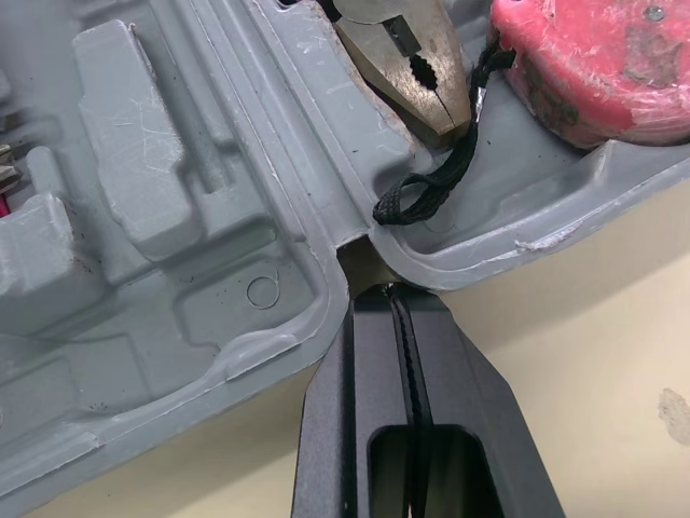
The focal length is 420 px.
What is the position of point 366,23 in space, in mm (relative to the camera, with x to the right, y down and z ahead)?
(5, -60, 106)

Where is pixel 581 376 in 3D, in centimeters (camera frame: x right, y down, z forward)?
(5.4, 2.7, 9.7)

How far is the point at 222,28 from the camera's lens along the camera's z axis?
0.344 feet

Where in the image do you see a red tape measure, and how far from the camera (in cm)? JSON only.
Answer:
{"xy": [592, 66], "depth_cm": 9.2}

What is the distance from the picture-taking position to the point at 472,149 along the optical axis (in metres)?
0.10

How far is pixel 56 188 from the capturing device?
103 millimetres

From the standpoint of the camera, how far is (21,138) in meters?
0.11

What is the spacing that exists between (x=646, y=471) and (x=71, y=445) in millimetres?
119

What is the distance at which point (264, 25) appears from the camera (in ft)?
0.35

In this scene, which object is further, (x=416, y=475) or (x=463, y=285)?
(x=463, y=285)

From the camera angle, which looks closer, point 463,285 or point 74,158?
point 463,285

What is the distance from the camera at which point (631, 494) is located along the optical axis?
0.294 ft

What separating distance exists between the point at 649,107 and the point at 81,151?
13.2cm

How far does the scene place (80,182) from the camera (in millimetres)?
103

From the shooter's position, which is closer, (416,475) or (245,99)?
(416,475)

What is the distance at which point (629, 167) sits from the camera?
91 mm

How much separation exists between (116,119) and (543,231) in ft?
0.34
